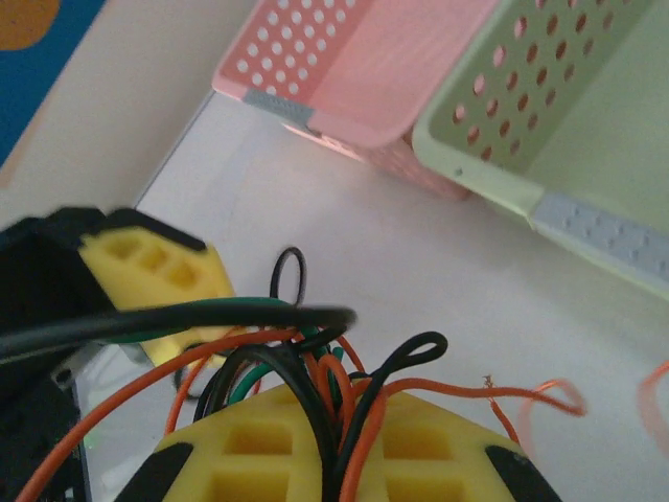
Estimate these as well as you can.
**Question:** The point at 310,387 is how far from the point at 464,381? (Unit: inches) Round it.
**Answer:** 6

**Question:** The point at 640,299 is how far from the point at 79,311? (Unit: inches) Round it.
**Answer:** 9

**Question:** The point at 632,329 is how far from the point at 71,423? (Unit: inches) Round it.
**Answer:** 9

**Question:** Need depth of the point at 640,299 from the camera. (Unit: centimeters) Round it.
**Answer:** 17

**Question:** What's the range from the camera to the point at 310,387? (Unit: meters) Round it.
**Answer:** 0.07

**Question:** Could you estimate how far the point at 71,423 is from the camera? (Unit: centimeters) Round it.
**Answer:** 15

